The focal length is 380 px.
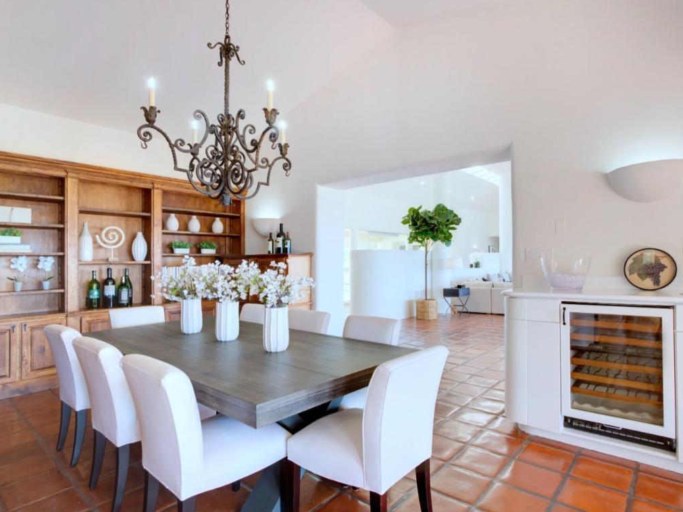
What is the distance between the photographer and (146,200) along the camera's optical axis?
15.3 feet

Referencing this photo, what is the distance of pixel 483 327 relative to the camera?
6.30 metres

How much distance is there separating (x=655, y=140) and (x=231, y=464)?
320 centimetres

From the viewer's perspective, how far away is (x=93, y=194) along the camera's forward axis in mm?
4361

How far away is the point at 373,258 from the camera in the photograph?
6.90 m

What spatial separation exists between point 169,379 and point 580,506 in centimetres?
200

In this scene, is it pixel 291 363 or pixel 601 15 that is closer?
pixel 291 363

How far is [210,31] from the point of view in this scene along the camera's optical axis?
3352 millimetres

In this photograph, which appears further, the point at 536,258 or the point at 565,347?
the point at 536,258

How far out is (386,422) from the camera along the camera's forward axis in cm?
140

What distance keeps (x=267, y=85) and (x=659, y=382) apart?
2821 millimetres

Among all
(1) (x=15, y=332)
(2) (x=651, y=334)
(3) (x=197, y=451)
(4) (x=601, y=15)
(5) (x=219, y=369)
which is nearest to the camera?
(3) (x=197, y=451)

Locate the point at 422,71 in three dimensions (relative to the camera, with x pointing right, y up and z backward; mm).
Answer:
(800, 1807, -3669)

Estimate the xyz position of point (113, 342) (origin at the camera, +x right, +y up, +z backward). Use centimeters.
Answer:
(-146, -56, -249)

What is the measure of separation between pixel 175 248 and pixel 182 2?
2741 millimetres

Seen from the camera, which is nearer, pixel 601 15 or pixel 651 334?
pixel 651 334

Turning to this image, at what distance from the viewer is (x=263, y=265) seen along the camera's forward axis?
4.82m

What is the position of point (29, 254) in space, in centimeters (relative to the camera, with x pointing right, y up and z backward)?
(-308, 1, -388)

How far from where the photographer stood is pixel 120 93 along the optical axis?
3812 mm

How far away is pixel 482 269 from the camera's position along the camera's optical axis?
10.6m

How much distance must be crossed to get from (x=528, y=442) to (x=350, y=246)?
6315mm

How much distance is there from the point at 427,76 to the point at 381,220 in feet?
18.7

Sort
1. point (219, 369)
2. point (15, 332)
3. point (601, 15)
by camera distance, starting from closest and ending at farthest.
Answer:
1. point (219, 369)
2. point (601, 15)
3. point (15, 332)
